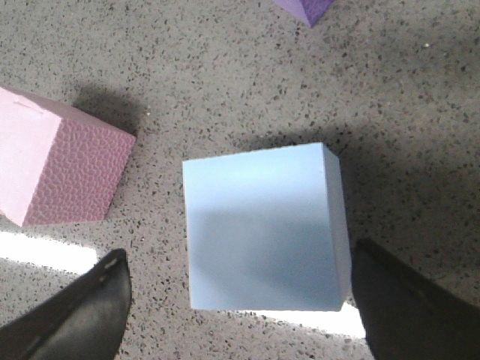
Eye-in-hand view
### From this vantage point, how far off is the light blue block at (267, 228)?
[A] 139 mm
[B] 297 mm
[A]

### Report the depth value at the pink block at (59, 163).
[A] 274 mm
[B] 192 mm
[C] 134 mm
[B]

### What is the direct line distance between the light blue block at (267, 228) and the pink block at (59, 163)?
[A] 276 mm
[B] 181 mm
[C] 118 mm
[C]

